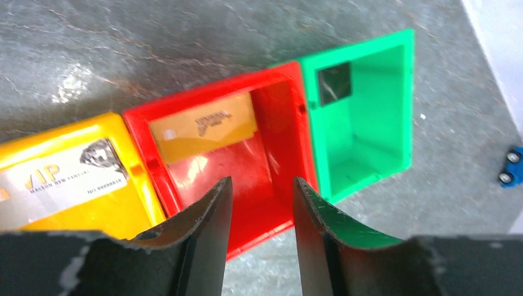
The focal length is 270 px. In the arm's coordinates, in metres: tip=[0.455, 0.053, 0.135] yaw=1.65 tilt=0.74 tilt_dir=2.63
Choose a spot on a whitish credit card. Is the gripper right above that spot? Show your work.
Whitish credit card: at (57, 181)
Spot straight below the gripper: (208, 139)
Offset right in the picture ≈ -0.116 m
Offset up in the picture ≈ -0.017 m
Picture right, in the arm's axes = (cos(yaw), sin(yaw)) = (cos(1.65), sin(1.65)) = (-0.079, 0.997)
Picture up, in the arm's axes = (-sin(yaw), cos(yaw)) = (-0.997, -0.079)
Move = offset right × picture right + offset up × picture up = -0.116 × (-0.079, 0.997) + (-0.017) × (-0.997, -0.079) = (0.026, -0.114) m
New position = tip + move = (0.455, 0.053) + (0.026, -0.114) = (0.481, -0.061) m
Length of the move = √(0.026² + (-0.114)²) = 0.117 m
Lined up (within 0.02 m)? 0.117 ≥ 0.02, so no
